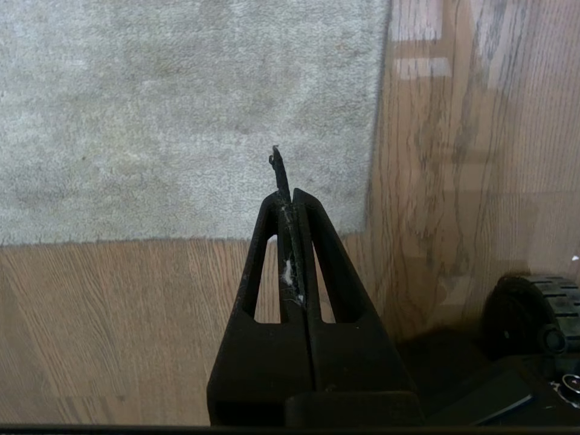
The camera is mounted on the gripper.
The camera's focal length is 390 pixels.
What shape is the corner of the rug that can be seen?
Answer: A right angle
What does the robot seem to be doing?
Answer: It seems to be carrying a thin, dark item over the floor, though the purpose isn't clear.
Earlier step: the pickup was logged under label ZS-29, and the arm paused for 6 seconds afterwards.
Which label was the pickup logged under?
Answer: The pickup was logged under label ZS-29.
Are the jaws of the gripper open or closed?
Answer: The gripper is closed, or nearly so, on a thin dark item.
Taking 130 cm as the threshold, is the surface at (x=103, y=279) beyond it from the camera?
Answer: No
